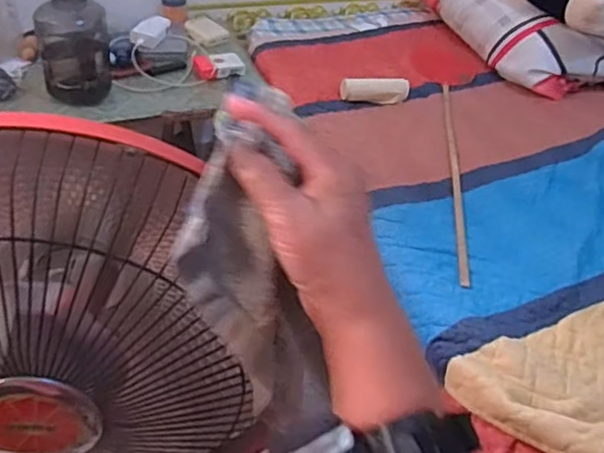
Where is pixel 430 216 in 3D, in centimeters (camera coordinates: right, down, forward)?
(19.5, -1.9, 95.6)

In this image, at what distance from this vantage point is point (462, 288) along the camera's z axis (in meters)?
0.84

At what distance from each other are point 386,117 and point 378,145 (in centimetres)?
10.3

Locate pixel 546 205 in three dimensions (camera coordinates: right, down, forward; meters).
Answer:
(0.386, -0.037, 0.997)

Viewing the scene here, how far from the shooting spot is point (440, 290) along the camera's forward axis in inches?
32.56

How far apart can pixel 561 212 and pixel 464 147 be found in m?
0.22

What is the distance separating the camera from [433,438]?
1.074ft

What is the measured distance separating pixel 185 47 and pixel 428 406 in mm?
1155

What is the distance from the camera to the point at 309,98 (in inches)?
47.62

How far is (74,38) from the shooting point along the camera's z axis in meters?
1.09

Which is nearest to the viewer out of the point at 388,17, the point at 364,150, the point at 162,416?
the point at 162,416

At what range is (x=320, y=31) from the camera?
146.9 cm

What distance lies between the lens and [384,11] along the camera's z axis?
5.381 ft

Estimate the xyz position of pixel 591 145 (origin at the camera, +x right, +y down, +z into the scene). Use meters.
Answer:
(0.537, -0.154, 1.152)

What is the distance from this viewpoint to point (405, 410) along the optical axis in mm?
332

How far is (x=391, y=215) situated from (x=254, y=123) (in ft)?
1.99

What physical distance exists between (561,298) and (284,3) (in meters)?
1.03

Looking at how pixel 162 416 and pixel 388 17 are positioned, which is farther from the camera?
pixel 388 17

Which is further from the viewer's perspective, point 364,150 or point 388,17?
point 388,17

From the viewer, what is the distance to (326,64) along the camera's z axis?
1312mm

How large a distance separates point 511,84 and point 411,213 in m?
0.56

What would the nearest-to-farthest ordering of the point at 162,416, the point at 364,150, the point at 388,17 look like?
1. the point at 162,416
2. the point at 364,150
3. the point at 388,17
